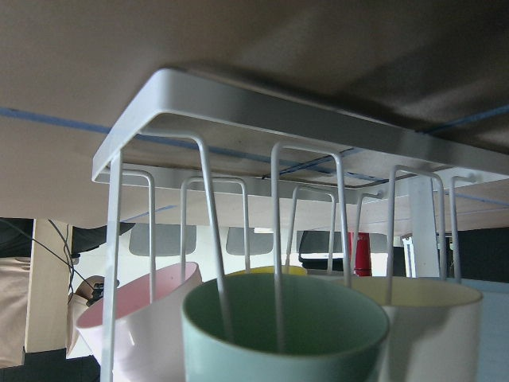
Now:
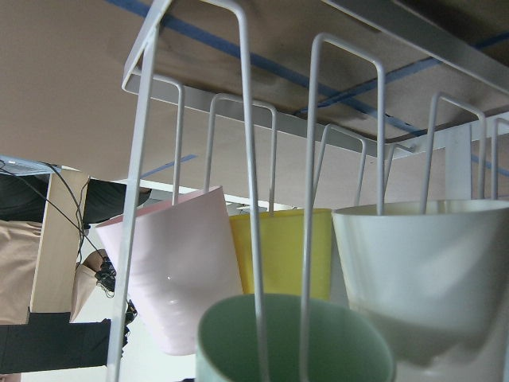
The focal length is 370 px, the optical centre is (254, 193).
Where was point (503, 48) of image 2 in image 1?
[446, 132]
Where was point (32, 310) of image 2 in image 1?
[27, 350]
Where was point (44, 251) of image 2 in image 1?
[35, 289]
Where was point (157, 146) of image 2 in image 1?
[136, 203]
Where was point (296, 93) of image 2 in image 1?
[262, 166]
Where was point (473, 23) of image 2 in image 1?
[414, 120]
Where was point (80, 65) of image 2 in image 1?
[50, 162]
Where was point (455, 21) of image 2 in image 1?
[397, 120]
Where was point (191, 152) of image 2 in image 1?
[170, 204]
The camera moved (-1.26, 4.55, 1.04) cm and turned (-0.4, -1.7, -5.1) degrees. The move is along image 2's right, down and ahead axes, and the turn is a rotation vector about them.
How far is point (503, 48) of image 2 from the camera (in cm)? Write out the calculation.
Match in image 1: (446, 132)
Lens distortion: small
With the camera's turn undone = (446, 132) rotated by (0.4, 1.7, 5.1) degrees = (465, 146)
Shift in y = 146 - 48 = 98 px
Pixels from centre = 146 - 193 = -47 px
Depth = (focal length * move down - pixels from centre * move ahead) / shift = (370 * 4.55 - (-47) * 1.04) / 98 = (1683.5 - (-48.88)) / 98 = 1732.38 / 98 = 17.7 cm
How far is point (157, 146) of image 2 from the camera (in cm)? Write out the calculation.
Match in image 1: (136, 203)
Lens distortion: small
With the camera's turn undone = (136, 203) rotated by (0.4, 1.7, 5.1) degrees = (148, 190)
Shift in y = 190 - 146 = 44 px
Pixels from centre = 190 - 193 = -3 px
Depth = (focal length * move down - pixels from centre * move ahead) / shift = (370 * 4.55 - (-3) * 1.04) / 44 = (1683.5 - (-3.12)) / 44 = 1686.62 / 44 = 38.3 cm
